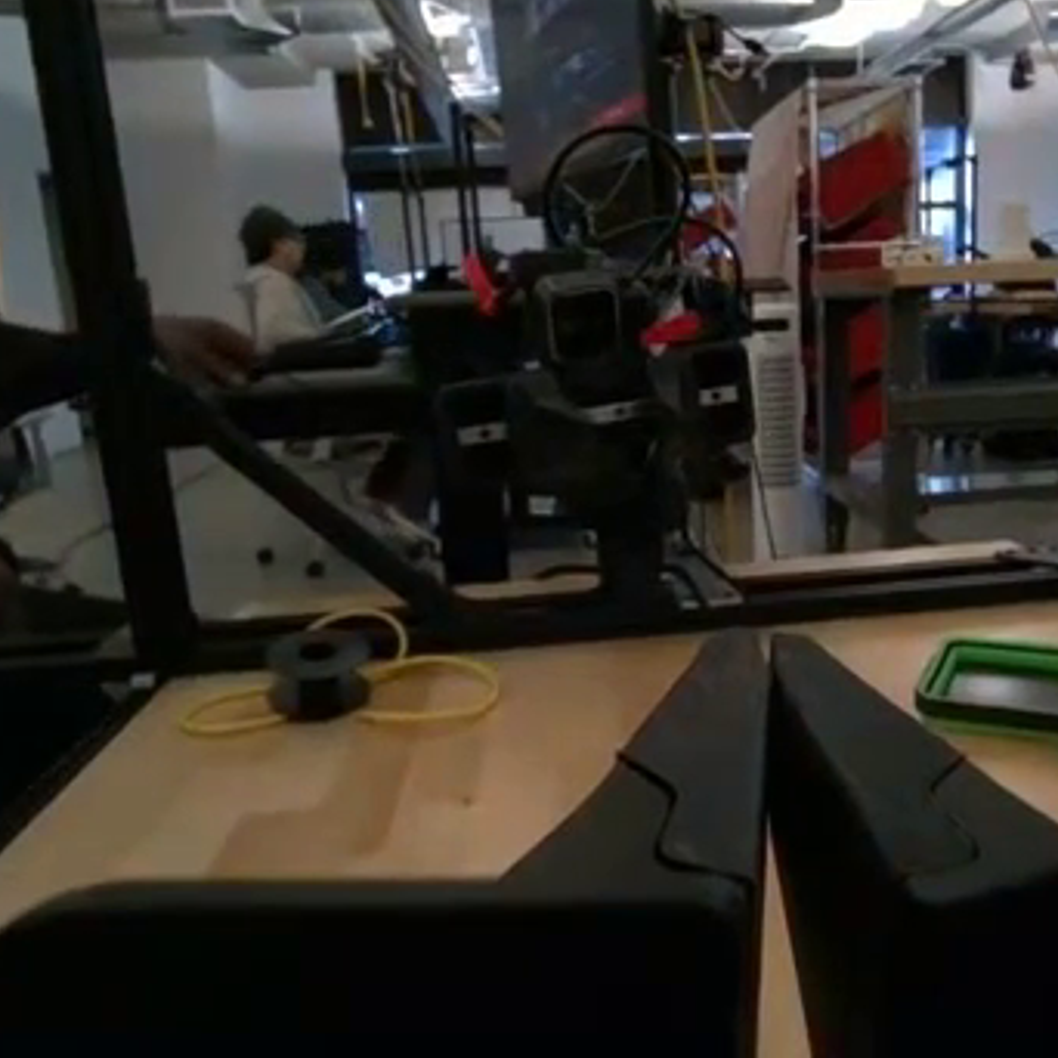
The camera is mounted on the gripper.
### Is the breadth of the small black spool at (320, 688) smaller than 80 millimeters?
yes

